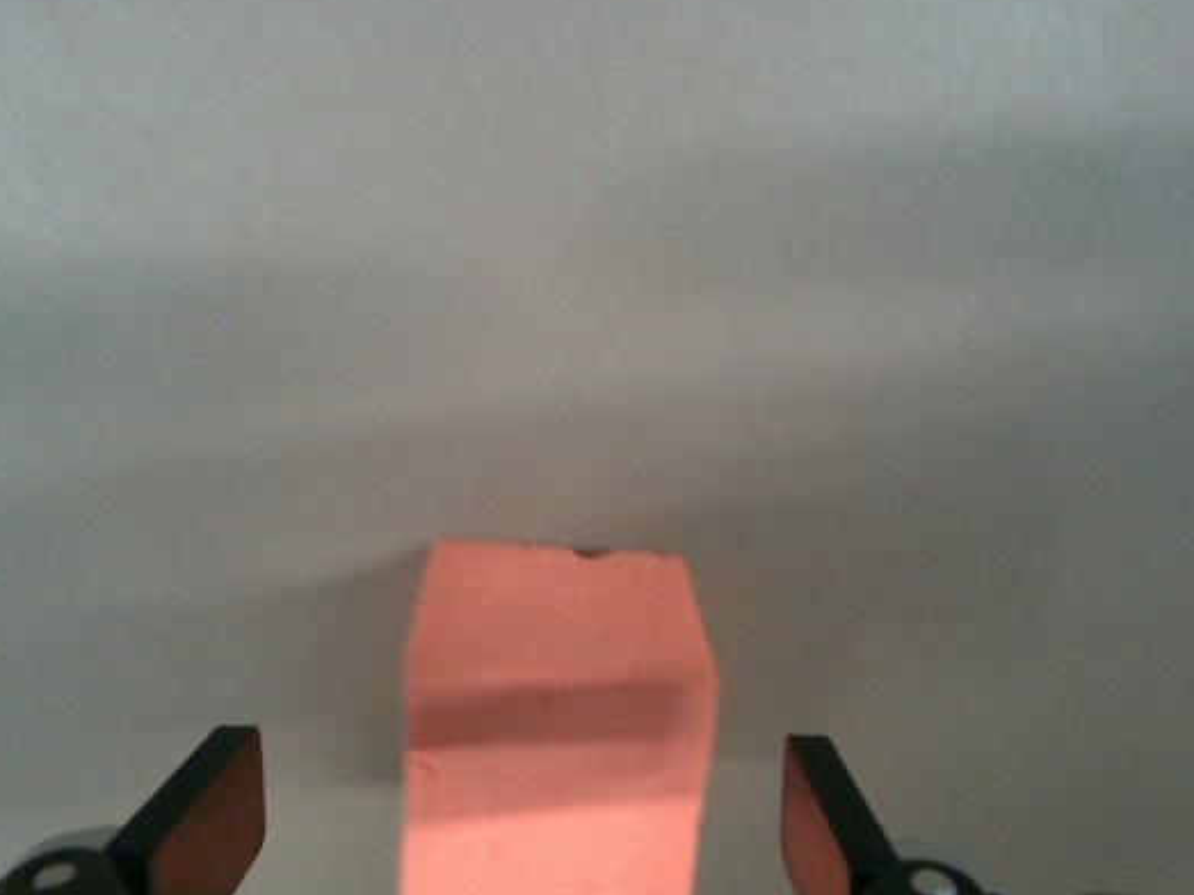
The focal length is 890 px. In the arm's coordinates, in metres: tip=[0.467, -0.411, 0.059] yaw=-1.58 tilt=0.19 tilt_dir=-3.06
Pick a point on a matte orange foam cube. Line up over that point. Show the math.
Matte orange foam cube: at (560, 667)
Spot straight below the gripper: (525, 767)
Error right in the picture ≈ 0.007 m
Error up in the picture ≈ 0.019 m
Picture right, in the arm's axes = (cos(yaw), sin(yaw)) = (cos(-1.58), sin(-1.58)) = (-0.009, -1.000)
Picture up, in the arm's axes = (-sin(yaw), cos(yaw)) = (1.000, -0.009)
Move = error right × picture right + error up × picture up = 0.007 × (-0.009, -1.000) + 0.019 × (1.000, -0.009) = (0.019, -0.007) m
Target = tip + move = (0.467, -0.411) + (0.019, -0.007) = (0.486, -0.418) m
Distance to move = √(0.019² + (-0.007)²) = 0.02025 m
Lined up already (within 0.02 m)? 0.02025 ≥ 0.02, so no
